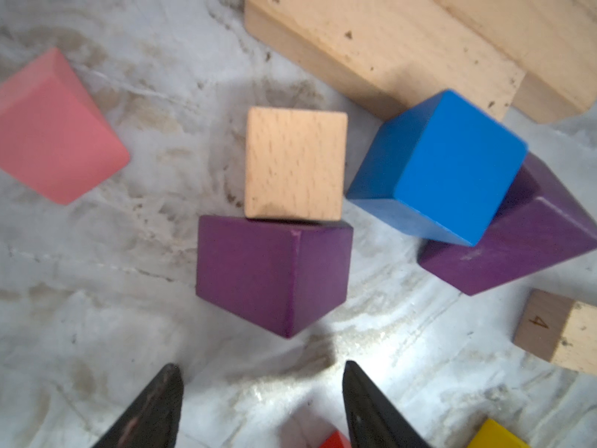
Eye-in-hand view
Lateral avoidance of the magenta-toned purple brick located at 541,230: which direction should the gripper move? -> left
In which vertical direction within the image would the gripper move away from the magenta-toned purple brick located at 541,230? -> down
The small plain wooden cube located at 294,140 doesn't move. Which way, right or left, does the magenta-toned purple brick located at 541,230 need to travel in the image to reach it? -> left
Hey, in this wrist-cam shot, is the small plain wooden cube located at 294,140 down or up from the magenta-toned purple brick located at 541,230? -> up
